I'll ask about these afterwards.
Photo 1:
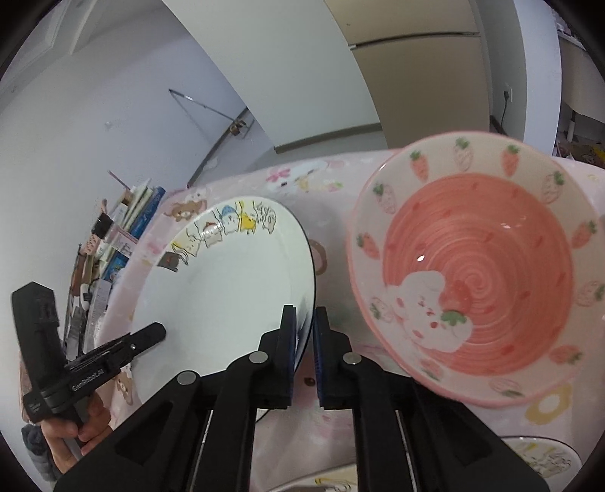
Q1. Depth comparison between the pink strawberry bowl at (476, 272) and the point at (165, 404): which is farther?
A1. the pink strawberry bowl at (476, 272)

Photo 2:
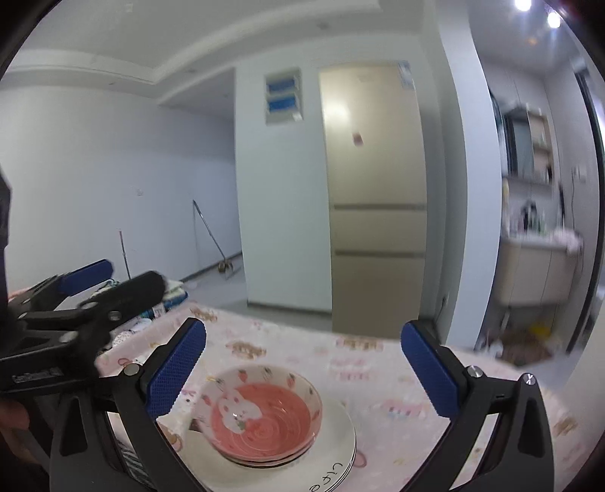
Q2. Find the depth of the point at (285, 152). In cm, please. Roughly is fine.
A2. about 171 centimetres

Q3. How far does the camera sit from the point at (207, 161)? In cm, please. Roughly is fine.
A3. about 307 centimetres

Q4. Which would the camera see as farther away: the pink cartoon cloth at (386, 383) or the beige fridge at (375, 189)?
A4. the beige fridge

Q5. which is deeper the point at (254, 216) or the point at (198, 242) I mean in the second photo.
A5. the point at (198, 242)

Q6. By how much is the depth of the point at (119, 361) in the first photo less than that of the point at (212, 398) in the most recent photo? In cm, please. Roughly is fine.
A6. 6 centimetres

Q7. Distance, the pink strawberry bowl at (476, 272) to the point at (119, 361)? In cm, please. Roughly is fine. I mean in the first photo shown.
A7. about 26 centimetres

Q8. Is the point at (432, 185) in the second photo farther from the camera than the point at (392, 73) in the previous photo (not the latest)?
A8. yes

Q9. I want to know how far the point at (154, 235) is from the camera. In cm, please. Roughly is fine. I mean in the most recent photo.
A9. about 237 centimetres

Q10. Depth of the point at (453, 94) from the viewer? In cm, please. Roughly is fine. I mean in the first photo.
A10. about 59 centimetres

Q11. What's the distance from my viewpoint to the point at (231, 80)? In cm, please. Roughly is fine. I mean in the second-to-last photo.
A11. about 126 centimetres

